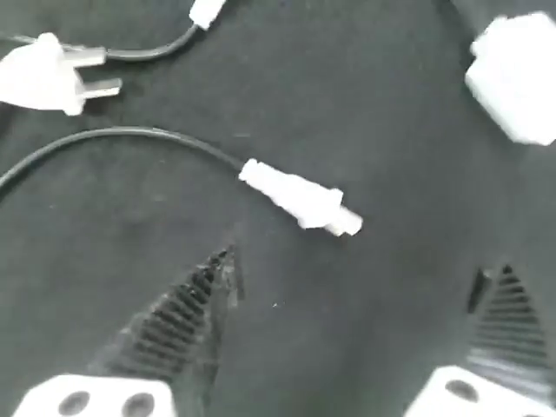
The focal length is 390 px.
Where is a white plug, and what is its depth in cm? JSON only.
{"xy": [315, 204], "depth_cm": 16.5}
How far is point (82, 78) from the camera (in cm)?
13.9
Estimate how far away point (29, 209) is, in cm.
14.5
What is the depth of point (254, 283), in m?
0.176
